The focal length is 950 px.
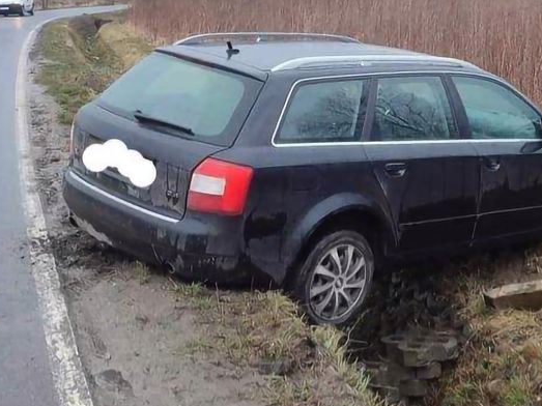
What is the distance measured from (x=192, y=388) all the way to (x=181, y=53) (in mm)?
2488

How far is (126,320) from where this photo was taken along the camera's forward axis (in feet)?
17.1

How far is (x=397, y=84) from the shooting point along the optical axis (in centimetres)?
607

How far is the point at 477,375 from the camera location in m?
5.71

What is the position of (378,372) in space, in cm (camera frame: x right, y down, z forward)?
(65, 102, 568)

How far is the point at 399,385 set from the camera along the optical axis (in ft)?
18.9

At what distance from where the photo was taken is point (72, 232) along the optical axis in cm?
670

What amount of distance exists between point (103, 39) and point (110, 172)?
861 inches

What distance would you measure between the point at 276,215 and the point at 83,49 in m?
21.4

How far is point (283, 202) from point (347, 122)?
0.76 metres

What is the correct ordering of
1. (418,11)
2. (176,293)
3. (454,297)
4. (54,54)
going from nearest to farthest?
1. (176,293)
2. (454,297)
3. (418,11)
4. (54,54)

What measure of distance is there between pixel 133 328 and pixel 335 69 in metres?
2.00

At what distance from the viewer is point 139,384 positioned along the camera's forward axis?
4.51 meters

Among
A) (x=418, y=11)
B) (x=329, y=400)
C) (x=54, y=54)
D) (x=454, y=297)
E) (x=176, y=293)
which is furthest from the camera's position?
(x=54, y=54)

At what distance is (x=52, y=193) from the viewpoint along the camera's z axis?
7.82 metres

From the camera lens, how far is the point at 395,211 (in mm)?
5828

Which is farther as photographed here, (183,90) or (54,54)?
(54,54)

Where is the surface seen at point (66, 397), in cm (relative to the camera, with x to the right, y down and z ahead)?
(-92, 88, 435)

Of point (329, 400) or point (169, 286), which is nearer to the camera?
point (329, 400)

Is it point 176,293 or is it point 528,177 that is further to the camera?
point 528,177

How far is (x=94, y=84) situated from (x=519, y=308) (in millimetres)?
9615

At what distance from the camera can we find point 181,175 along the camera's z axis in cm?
532

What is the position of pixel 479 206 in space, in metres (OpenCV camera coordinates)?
(1.41, 0.02, 6.36)
